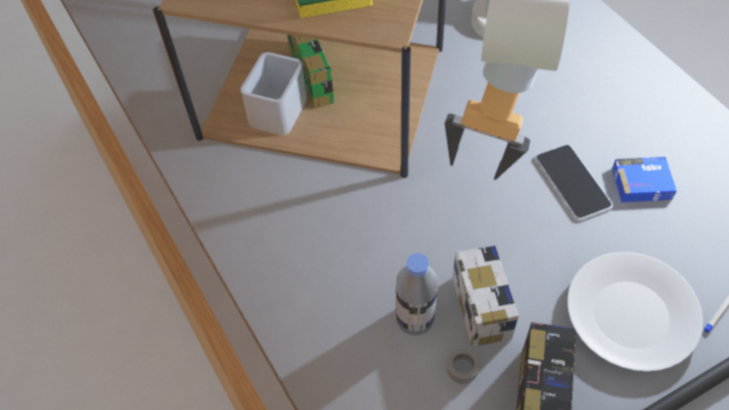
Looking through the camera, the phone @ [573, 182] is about 1.30 m away.
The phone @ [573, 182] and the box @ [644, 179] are 0.12 m apart.
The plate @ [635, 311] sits 1.16 m from the camera.
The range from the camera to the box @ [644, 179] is 1.27 m.
